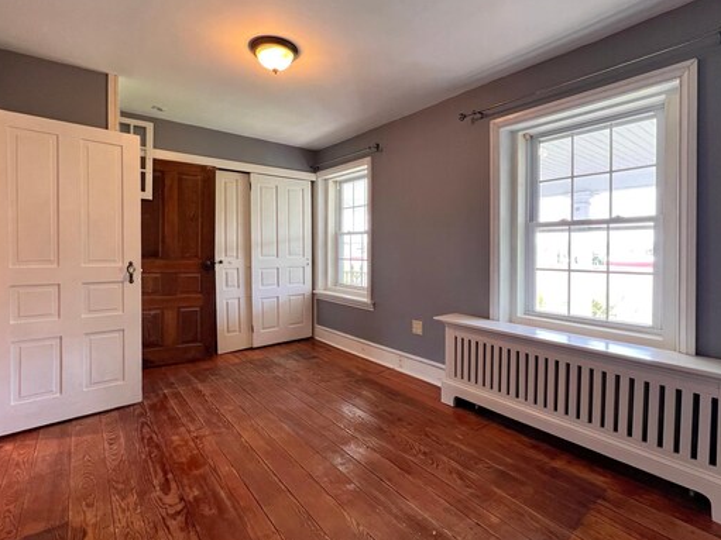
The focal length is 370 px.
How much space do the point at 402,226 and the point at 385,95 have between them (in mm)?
1193

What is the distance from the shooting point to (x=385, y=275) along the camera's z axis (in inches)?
152

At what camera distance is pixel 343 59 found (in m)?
2.55

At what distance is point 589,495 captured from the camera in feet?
5.96

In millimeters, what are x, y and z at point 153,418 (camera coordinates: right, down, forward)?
(-1445, 1032, 2739)

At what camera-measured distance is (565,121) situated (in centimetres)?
248

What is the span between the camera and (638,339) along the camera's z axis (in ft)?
7.01

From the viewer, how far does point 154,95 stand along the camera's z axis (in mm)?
3209

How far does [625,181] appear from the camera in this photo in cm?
222

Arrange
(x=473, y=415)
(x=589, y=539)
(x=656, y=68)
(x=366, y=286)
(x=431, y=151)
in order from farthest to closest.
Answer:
(x=366, y=286) > (x=431, y=151) > (x=473, y=415) > (x=656, y=68) > (x=589, y=539)

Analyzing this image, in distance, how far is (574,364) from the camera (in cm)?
216

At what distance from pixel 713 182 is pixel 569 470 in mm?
1673

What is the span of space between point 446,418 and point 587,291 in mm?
1300

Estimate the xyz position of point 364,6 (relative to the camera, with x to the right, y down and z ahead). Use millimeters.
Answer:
(27, -1419, 1960)

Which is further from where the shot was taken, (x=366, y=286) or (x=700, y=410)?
(x=366, y=286)

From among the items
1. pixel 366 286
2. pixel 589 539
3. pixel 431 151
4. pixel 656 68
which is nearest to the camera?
pixel 589 539

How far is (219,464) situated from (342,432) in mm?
742

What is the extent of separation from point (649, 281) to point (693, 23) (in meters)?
1.39

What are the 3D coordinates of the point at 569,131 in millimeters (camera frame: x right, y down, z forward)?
(1457, -965, 2506)

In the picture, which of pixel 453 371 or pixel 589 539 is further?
pixel 453 371

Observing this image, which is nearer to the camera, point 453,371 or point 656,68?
point 656,68

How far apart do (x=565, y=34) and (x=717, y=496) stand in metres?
2.52

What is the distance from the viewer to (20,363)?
254cm
